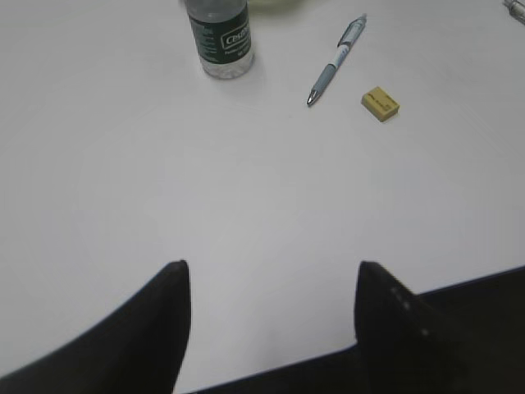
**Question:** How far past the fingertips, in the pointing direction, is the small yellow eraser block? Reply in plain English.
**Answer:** Still 0.307 metres.

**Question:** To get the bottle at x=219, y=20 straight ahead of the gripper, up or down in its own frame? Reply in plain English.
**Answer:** It's up in the gripper's frame.

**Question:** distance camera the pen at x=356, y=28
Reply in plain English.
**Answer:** 0.455 metres, roughly.

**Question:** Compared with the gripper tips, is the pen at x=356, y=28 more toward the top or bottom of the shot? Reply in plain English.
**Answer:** The pen at x=356, y=28 is closer to the top edge than the gripper tips.

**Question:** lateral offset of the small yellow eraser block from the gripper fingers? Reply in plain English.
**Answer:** My estimate is 0.108 metres right.

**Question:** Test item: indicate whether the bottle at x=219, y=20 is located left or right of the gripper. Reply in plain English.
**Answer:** Should be left.

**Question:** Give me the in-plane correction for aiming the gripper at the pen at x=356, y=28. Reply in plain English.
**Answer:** You'd go 0.100 metres right and 0.073 metres up.

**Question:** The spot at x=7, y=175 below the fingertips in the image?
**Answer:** No.

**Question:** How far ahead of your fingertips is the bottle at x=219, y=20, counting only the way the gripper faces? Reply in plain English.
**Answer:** About 0.300 metres.

